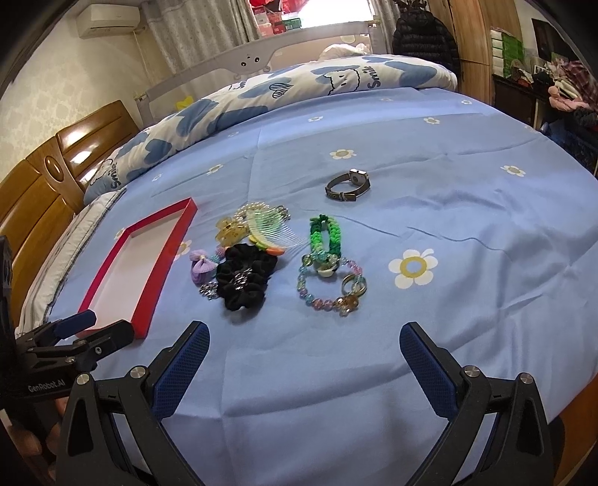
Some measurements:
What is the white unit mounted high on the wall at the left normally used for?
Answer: Cooling or heating the room
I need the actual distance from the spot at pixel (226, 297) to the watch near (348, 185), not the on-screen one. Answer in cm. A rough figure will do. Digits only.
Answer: 24
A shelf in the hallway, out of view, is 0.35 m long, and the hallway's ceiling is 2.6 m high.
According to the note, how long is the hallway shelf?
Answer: The hallway shelf is 0.35 m long.
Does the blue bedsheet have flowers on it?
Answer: Yes, it does
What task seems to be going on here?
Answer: Sorting or tidying accessories
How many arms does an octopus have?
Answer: An octopus has eight arms.
